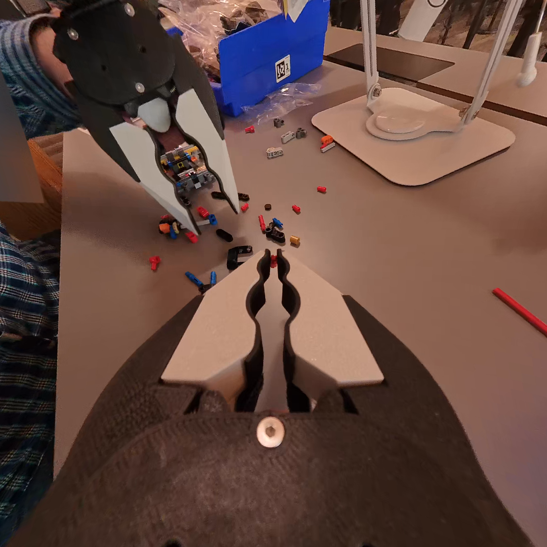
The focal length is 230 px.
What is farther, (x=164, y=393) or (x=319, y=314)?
(x=319, y=314)

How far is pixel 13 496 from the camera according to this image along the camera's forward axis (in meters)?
0.222

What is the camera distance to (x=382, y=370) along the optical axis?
66 millimetres

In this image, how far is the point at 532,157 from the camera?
9.89 inches

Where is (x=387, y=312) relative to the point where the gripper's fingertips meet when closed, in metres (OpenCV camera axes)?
(0.089, 0.046, 0.028)

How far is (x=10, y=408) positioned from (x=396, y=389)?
1.029ft

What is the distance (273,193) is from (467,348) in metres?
0.236

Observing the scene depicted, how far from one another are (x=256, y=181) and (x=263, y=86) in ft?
0.836

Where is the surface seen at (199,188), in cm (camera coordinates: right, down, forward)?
(-10.1, -11.5, 31.2)

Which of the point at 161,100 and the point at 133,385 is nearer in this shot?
the point at 133,385

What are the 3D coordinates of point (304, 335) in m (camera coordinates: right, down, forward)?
(0.010, 0.021, 0.077)

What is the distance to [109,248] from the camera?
0.271m

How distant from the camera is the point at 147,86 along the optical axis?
6.68 inches

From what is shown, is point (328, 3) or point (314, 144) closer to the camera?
point (314, 144)

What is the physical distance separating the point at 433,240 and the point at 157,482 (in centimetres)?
24.8

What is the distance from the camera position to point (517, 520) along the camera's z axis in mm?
113

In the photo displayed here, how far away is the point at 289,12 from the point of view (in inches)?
13.95

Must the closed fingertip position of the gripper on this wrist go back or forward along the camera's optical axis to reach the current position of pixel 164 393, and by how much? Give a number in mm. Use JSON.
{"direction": "back", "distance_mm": 92}

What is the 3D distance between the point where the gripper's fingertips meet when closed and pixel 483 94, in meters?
0.308

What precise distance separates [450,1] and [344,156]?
3992 millimetres

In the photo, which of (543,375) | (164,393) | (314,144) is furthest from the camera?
(314,144)

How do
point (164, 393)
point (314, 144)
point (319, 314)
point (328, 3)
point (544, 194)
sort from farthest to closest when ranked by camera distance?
point (328, 3), point (314, 144), point (544, 194), point (319, 314), point (164, 393)

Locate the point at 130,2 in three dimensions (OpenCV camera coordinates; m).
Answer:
(-0.095, -0.181, 0.153)

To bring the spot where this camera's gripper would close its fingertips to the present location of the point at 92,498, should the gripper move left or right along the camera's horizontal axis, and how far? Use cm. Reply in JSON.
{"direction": "left", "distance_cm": 3.3}

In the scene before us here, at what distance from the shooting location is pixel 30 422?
22.1cm

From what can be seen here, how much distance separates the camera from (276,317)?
19.2 cm

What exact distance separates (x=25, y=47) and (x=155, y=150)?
0.144m
